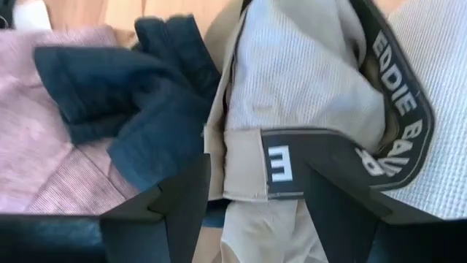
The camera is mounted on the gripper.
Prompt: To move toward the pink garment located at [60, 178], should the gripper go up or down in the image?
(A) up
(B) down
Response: B

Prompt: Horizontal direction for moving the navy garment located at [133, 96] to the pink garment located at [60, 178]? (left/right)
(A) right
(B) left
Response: B

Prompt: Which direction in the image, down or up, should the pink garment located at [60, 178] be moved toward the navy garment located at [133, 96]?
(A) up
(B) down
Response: A

